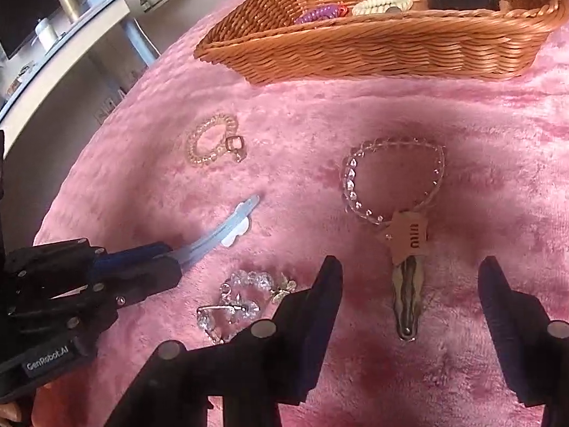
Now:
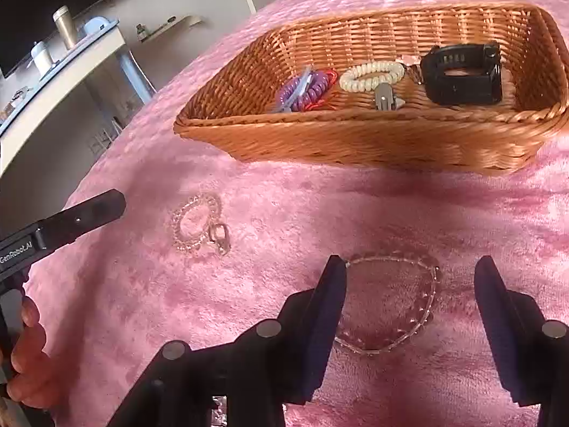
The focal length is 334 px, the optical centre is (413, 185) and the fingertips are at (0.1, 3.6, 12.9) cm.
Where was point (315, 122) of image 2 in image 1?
[330, 27]
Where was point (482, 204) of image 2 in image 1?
[484, 100]
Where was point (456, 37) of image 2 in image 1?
out of view
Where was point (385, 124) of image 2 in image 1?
[393, 22]
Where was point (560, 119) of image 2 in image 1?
[549, 16]
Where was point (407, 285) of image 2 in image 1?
[415, 163]
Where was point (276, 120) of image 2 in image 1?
[293, 30]
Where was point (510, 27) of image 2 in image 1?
out of view
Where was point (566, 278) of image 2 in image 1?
[564, 160]
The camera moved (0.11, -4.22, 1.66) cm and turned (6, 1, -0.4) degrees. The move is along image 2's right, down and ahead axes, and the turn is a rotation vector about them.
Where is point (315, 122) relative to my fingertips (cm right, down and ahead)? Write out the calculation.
Match in image 1: (330, 27)
Lens distortion: too large to triangulate
Estimated depth ≈ 17.1 cm
Right of the camera ≈ -5.2 cm
Down from the camera ≈ -3.4 cm
From the fingertips = (right, down, depth) - fingertips = (-5.2, -3.4, 17.1) - (0.1, 3.6, 12.9) = (-5.3, -7.0, 4.2) cm
Would closing now pinch that exact spot? no
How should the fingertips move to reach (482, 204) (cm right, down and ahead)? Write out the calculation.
Match in image 1: (484, 100)
Lens distortion: small
Corrected for the turn = (484, 100) rotated by (-6, -1, 0.4) degrees = (477, 137)
Shift in y = 137 - 204 = -67 px
Pixels from centre = 137 - 185 = -48 px
Depth = (focal length · move down - pixels from centre · move ahead) / shift = (334 · (-4.22) - (-48) · 1.66) / (-67) = (-1409.48 - (-79.68)) / (-67) = -1329.8 / (-67) = 19.8 cm
Right of the camera = (x - centre x) · depth / focal length = (482 - 413) · 19.8 / 334 = 4.1 cm
Down from the camera = (y - centre y) · depth / focal length = (204 - 185) · 19.8 / 334 = 1.1 cm
From the fingertips = (right, down, depth) - fingertips = (4.1, 1.1, 19.8) - (0.1, 3.6, 12.9) = (4.0, -2.5, 6.9) cm
Would closing now pinch that exact spot? no
